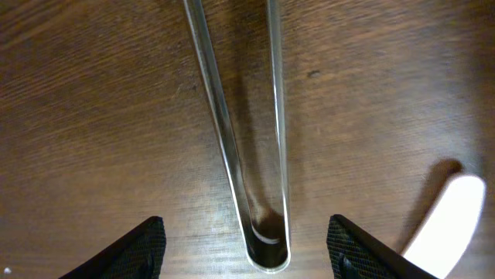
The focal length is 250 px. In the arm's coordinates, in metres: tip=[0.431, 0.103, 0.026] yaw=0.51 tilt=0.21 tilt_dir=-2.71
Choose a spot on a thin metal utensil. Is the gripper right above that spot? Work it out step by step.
Thin metal utensil: pixel (267, 252)
Where the gripper would land: (262, 175)
Error right in the image: about 0.005 m
Error up in the image: about -0.048 m
Image right, in the arm's axes = (cos(yaw), sin(yaw)) = (cos(0.51), sin(0.51)) = (0.873, 0.488)
Image up, in the arm's axes = (-sin(yaw), cos(yaw)) = (-0.488, 0.873)
Move = error right * image right + error up * image up = 0.005 * (0.873, 0.488) + (-0.048) * (-0.488, 0.873) = (0.028, -0.039) m
Goal = tip + move = (0.431, 0.103) + (0.028, -0.039) = (0.459, 0.064) m
Length of the move = sqrt(0.028^2 + (-0.039)^2) = 0.048 m
Lined up (within 0.02 m)? 0.048 >= 0.02, so no
